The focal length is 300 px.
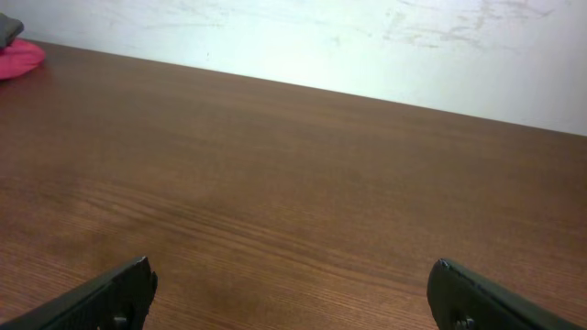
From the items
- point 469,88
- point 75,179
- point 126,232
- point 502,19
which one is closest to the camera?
point 126,232

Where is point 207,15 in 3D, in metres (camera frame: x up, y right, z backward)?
(0.295, -0.164, -0.585)

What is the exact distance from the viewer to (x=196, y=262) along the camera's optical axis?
272 mm

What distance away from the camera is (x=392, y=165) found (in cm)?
41.8

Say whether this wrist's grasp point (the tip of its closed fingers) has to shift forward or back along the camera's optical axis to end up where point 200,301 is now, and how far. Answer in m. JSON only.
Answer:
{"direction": "forward", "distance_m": 0.149}

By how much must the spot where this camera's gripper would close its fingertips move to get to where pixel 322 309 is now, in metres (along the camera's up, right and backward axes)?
(-0.086, 0.026, -0.151)

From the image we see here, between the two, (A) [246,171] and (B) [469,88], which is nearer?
(A) [246,171]

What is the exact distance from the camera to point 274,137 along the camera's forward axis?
1.494 feet

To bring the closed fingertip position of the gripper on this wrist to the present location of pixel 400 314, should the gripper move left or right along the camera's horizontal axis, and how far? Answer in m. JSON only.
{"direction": "right", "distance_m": 0.092}

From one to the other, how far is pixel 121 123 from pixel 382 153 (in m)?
0.397

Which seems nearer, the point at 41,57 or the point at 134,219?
the point at 134,219

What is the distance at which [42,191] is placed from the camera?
0.329m

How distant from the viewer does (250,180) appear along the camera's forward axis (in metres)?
0.370

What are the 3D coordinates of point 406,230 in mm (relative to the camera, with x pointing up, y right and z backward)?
(-73, 126, -324)

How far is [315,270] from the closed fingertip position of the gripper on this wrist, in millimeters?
193

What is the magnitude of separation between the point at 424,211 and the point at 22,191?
1.495 feet

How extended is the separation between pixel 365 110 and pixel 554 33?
308 millimetres

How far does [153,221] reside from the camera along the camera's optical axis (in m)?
0.306

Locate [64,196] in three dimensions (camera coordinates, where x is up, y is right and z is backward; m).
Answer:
(-0.036, -0.248, -0.324)

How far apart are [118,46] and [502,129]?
81.7 centimetres

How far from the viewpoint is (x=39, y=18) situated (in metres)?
0.687

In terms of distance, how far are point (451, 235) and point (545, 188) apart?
0.645 ft

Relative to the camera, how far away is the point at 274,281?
0.263 metres

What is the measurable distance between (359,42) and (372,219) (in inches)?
14.07

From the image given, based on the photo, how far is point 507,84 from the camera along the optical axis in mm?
522

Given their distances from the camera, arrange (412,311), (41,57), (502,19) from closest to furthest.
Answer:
(412,311)
(502,19)
(41,57)

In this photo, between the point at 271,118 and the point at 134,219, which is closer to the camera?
the point at 134,219
